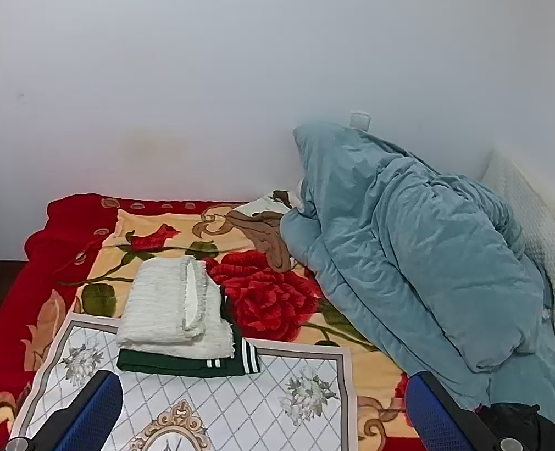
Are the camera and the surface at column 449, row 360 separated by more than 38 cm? yes
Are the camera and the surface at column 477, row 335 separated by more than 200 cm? no
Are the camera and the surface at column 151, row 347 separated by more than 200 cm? no
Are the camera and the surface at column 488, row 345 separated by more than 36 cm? yes
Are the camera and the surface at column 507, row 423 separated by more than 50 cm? yes
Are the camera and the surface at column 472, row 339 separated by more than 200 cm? no
